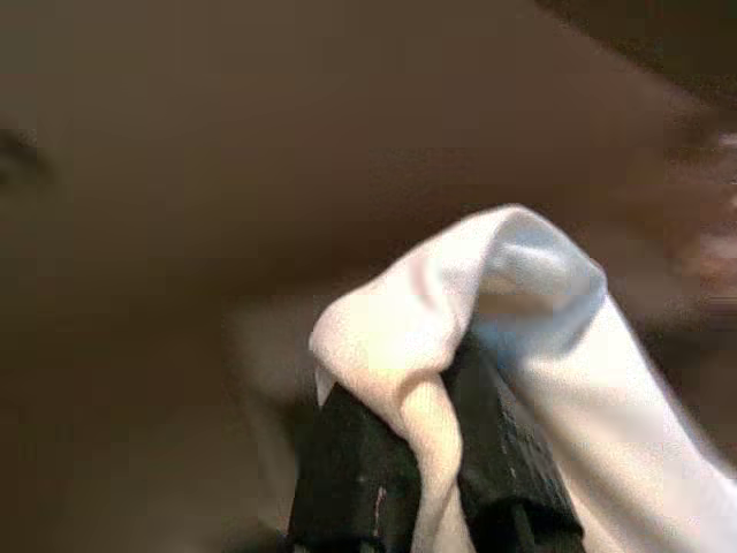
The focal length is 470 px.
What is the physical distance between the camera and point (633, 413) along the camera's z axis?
9.3 centimetres

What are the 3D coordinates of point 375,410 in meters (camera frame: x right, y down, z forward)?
(0.000, 0.019, 0.067)

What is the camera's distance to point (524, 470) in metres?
0.062

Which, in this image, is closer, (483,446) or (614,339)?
(483,446)

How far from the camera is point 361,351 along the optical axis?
7.1 cm

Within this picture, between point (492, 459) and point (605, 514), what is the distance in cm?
4.5

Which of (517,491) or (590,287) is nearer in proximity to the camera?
(517,491)

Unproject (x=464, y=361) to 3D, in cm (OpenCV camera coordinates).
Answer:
(1.4, 1.4, 7.4)

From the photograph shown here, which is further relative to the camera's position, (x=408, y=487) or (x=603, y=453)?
(x=603, y=453)

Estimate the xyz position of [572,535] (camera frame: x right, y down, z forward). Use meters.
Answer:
(0.026, 0.034, 0.060)

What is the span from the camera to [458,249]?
0.085 meters

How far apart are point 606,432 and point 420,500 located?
48 mm

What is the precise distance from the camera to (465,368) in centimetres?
7.3

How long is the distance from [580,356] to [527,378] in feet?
0.040

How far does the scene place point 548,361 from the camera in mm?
95

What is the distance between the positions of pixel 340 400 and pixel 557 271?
0.052 meters

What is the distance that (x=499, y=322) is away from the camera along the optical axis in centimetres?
9.4

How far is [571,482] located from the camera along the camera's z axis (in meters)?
0.089

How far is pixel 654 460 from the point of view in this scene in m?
0.089

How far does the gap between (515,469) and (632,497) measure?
0.141 ft
